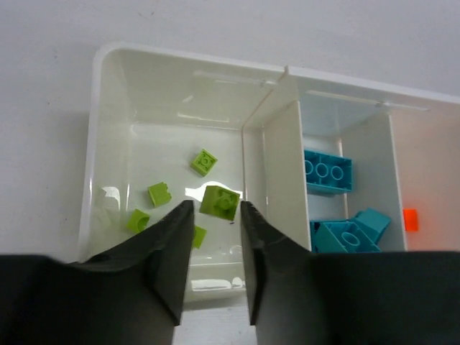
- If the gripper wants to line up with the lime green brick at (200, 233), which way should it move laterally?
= left
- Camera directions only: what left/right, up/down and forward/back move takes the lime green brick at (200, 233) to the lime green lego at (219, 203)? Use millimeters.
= 15 right; 23 up; 8 forward
